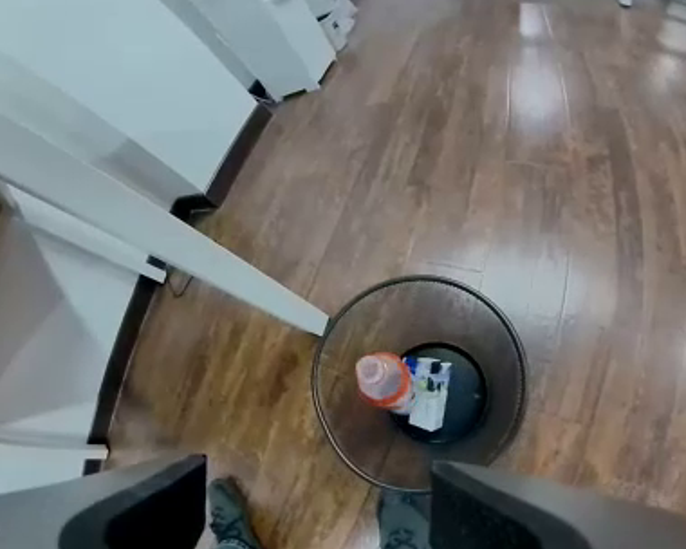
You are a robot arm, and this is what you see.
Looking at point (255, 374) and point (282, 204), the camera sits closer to point (255, 374).
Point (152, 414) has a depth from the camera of 0.802 meters.
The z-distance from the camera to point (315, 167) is 0.927 meters.
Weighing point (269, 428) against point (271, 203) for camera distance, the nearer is point (269, 428).
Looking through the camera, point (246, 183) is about 1.083 meters away.
